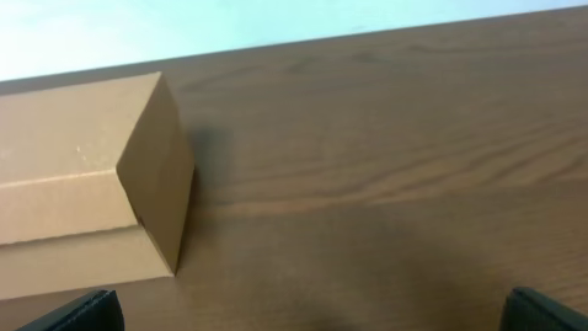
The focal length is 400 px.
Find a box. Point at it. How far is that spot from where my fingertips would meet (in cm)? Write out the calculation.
Where the fingertips would meet: pixel (308, 319), depth: about 9.5 cm
Box: pixel (57, 166), depth: about 23.3 cm
Forward = object depth - fingertip depth = 23.3 - 9.5 = 13.8 cm
Right of the fingertips: about -14.8 cm
Down from the fingertips: about -3.9 cm
Straight-line distance = sqrt(forward^2 + right^2 + down^2) = sqrt(13.8^2 + (-14.8)^2 + (-3.9)^2) = 20.6 cm
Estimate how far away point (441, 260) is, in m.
0.282
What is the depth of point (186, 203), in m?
0.349
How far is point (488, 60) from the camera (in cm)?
49.3
